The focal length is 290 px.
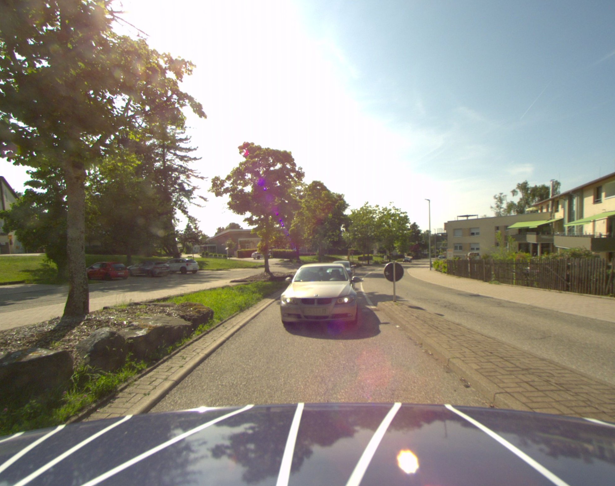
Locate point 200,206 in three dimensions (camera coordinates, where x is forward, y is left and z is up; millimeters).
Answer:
(42098, 15709, 5187)

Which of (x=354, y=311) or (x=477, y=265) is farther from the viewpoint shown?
(x=477, y=265)

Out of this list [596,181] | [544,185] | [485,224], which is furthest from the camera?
[544,185]

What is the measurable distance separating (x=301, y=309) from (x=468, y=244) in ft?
195

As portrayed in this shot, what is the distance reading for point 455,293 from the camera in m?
12.6

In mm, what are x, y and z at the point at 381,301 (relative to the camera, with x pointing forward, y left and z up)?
(10806, -2784, -2216)

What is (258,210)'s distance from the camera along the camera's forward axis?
55.3 ft

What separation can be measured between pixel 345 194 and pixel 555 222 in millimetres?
37854

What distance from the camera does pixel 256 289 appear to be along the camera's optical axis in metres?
13.7

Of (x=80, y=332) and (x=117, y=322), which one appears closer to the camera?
(x=80, y=332)

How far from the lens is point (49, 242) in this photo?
19156mm

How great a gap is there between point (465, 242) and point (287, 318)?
60064 millimetres

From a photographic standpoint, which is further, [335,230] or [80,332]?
[335,230]

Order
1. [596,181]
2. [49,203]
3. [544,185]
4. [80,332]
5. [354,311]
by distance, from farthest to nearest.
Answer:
[544,185] → [596,181] → [49,203] → [354,311] → [80,332]

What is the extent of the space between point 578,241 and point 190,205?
4380 centimetres

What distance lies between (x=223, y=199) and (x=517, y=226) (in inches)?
1863

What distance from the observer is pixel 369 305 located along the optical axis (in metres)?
9.82

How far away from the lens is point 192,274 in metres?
29.0

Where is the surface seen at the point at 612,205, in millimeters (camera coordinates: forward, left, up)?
(25681, -26372, 3153)

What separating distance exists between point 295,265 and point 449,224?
121ft

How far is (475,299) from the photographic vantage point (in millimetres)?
10744

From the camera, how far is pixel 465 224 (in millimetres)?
57021

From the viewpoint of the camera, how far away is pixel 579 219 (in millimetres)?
27486
